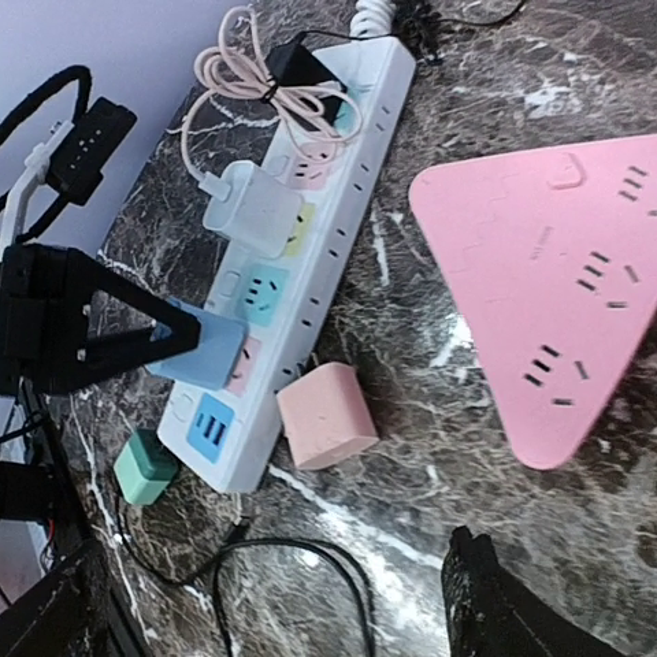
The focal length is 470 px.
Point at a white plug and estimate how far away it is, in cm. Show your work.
Pixel: (255, 215)
Edges: (226, 193), (295, 228)
Apparent size = √((295 − 226)² + (228 − 193)²) = 77 px
True size ≈ 4.4 cm
Depth = focal length × true size ÷ apparent size = 470 × 4.4 ÷ 77 = 26.9 cm
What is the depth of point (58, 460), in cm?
45.9
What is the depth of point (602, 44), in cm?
18.5
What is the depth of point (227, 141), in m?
0.396
